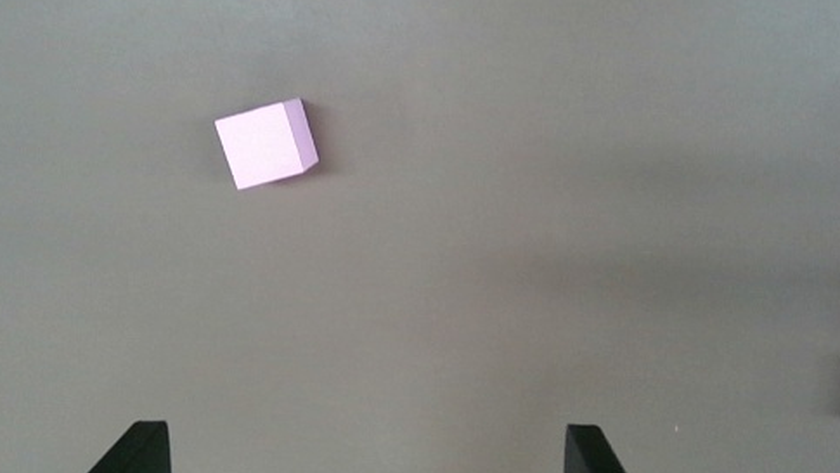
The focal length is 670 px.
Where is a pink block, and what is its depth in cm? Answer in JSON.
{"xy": [267, 141], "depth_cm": 55.4}
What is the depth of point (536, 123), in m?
0.590
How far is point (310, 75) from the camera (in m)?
0.600
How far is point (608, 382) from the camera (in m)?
0.635
